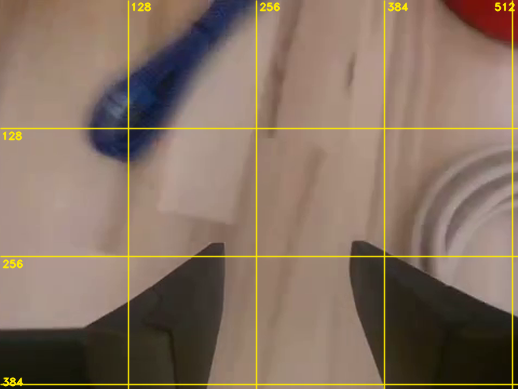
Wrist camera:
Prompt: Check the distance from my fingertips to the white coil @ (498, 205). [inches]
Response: 6.0

